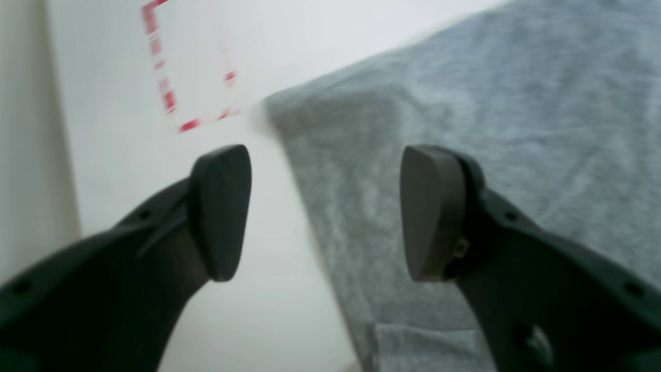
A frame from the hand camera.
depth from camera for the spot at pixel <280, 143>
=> The spot at pixel <280, 143> has a depth from the camera of 29.1 cm.
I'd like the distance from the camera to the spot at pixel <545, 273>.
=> Looking through the camera, the spot at pixel <545, 273> is about 6.3 cm away.
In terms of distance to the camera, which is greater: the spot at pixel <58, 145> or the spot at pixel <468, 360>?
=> Of the spot at pixel <58, 145> and the spot at pixel <468, 360>, the one farther from the camera is the spot at pixel <58, 145>.
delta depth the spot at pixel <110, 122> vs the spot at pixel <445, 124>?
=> The offset in depth of the spot at pixel <110, 122> relative to the spot at pixel <445, 124> is 11.1 cm.
